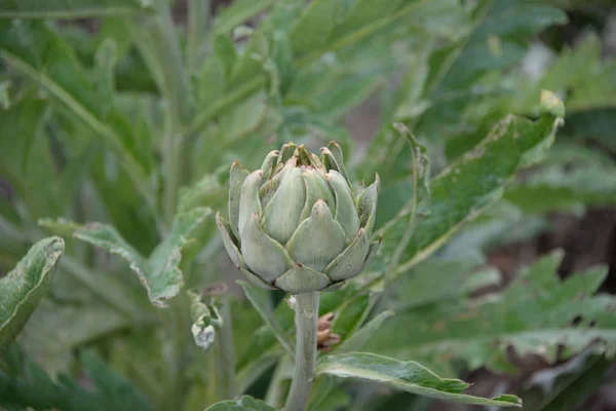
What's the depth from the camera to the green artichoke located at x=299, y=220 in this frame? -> 56.8 centimeters.
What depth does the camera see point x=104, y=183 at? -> 100.9 centimeters.
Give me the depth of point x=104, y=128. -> 83.1 centimeters.
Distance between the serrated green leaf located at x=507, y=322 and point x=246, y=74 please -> 28.5 centimeters.
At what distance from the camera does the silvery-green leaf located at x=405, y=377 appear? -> 61.4 centimeters.
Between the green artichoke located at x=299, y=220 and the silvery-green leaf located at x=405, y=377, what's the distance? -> 11.7 centimeters.
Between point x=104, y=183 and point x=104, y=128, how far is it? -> 18.5 centimeters.
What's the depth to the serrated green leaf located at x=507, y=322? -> 86.4 centimeters.
